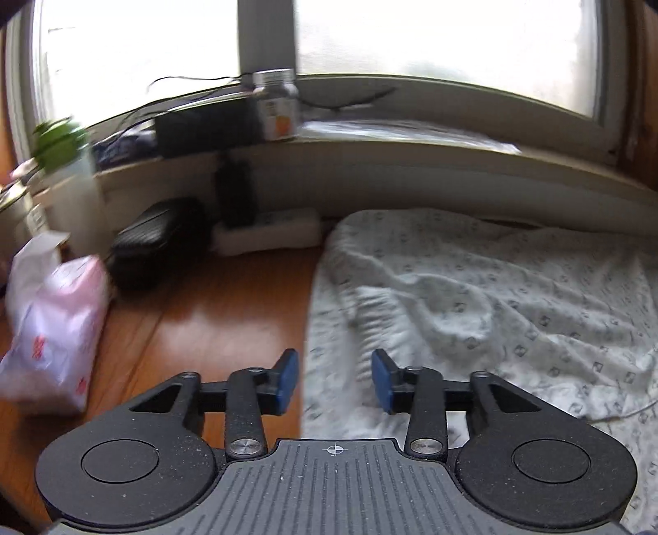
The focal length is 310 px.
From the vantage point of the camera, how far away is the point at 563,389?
0.175m

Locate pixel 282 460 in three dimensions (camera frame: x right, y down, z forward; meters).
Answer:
(-0.011, 0.038, 0.056)

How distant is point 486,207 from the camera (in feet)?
1.243

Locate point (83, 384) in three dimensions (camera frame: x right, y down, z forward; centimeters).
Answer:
(-20.5, 8.3, 17.4)

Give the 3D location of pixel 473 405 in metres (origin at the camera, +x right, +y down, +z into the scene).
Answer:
(0.043, 0.038, 0.082)

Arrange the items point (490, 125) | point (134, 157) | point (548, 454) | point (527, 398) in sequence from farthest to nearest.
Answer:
point (490, 125) → point (134, 157) → point (527, 398) → point (548, 454)

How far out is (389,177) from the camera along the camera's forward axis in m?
0.348

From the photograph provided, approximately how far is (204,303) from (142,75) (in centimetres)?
48.8

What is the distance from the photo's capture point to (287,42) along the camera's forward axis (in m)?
0.332

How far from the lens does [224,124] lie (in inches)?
11.43

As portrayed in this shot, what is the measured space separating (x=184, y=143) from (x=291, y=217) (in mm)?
162

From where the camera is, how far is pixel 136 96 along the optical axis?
0.414 meters

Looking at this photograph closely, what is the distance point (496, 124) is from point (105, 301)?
1.893ft

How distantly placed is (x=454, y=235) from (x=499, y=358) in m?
0.178

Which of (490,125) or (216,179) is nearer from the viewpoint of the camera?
(216,179)

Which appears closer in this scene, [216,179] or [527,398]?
[527,398]

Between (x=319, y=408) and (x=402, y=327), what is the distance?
7.7 cm

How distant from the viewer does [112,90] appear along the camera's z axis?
39.2cm

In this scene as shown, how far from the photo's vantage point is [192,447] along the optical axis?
5.6 cm

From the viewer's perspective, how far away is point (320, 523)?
40 mm

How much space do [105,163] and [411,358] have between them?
0.482m

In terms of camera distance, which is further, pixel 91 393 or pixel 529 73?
pixel 529 73

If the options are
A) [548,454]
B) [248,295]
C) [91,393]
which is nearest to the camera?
[548,454]
